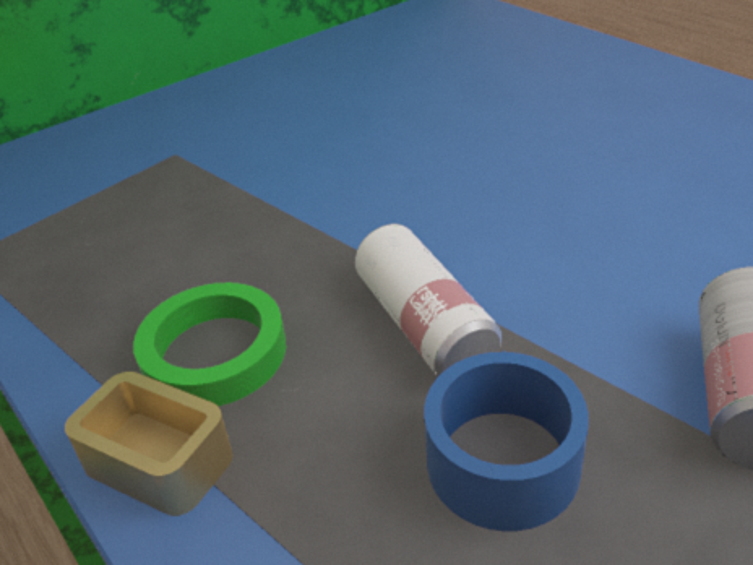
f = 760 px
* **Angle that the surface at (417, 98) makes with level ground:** 0°
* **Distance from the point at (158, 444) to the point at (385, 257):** 0.199 meters
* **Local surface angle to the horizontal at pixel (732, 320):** 38°
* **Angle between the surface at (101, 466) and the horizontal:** 90°
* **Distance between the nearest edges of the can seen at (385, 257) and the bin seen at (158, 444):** 0.136 meters
